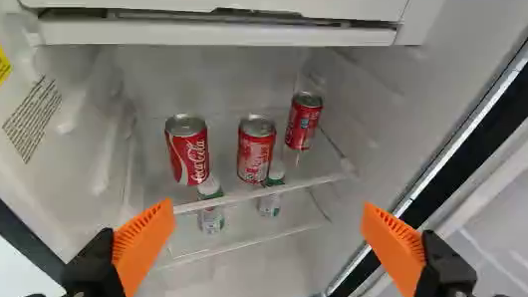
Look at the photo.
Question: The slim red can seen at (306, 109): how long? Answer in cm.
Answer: 10.9 cm

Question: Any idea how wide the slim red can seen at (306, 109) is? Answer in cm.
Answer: 5.1 cm

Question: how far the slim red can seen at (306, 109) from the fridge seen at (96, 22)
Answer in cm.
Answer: 30.9 cm

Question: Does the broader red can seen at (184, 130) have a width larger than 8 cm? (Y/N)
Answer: N

